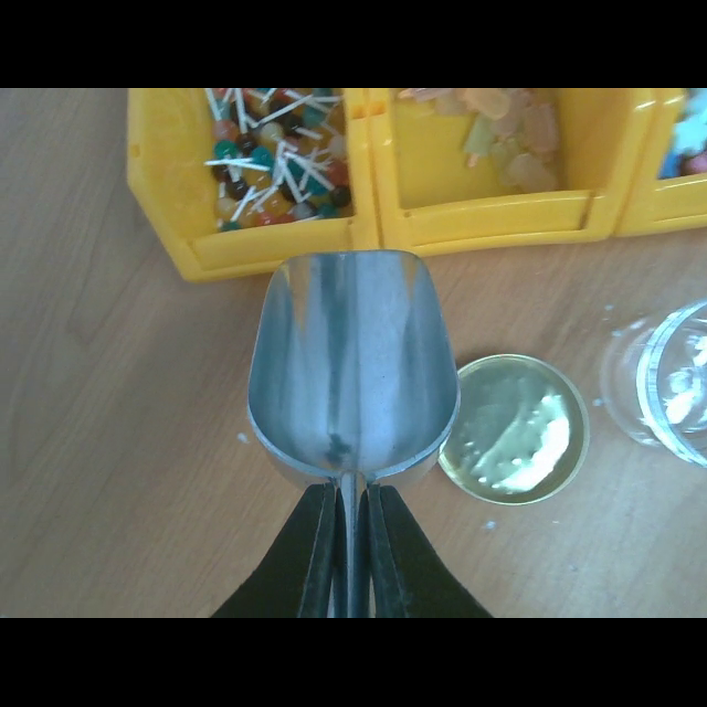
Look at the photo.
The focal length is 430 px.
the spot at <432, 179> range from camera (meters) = 0.268
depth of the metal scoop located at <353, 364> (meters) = 0.130
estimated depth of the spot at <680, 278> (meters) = 0.245
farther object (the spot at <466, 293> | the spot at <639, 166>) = spot at <466, 293>
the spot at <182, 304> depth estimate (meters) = 0.289
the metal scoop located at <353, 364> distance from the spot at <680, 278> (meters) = 0.226
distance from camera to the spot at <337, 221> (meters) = 0.224
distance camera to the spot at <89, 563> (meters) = 0.288
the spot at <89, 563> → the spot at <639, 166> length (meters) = 0.388
